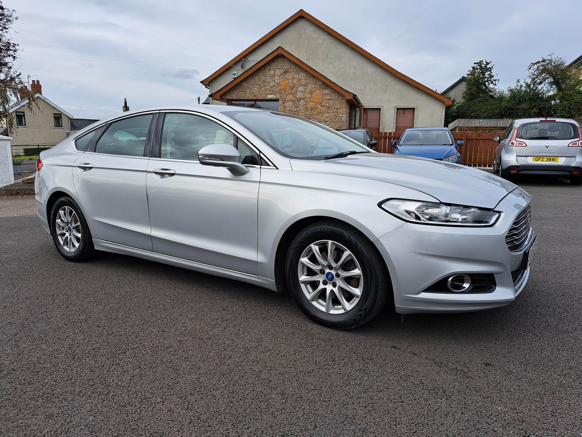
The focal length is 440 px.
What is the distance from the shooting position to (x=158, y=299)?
11.7ft

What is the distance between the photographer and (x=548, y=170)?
10.4 meters

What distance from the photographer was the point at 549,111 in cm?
2769

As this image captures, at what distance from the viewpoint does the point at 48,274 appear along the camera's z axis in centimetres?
418

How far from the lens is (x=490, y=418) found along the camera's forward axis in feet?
6.75

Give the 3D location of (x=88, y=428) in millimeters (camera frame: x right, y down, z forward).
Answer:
(-934, 966, 2010)

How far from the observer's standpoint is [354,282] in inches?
114

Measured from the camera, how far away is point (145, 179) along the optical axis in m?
3.75

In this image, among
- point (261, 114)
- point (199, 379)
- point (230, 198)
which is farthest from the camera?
point (261, 114)

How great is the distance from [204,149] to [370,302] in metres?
1.55

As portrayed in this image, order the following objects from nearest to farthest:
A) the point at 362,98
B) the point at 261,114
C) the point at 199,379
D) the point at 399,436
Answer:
the point at 399,436, the point at 199,379, the point at 261,114, the point at 362,98

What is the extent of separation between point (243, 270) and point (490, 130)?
21.8 m

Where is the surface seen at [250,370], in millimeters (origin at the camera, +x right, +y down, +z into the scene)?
(-233, 868, 2488)

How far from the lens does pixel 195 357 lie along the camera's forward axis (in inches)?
104

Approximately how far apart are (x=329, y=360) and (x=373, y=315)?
427 millimetres

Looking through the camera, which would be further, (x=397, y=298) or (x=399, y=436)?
(x=397, y=298)

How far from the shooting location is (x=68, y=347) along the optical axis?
9.05 ft

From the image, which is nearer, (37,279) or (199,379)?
(199,379)

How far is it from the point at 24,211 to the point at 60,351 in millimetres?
6218

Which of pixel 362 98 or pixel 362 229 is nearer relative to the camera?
pixel 362 229

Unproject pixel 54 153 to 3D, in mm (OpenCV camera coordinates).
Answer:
(-2541, -699, 4684)

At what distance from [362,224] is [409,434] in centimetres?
118

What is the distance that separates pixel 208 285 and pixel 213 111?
4.95ft
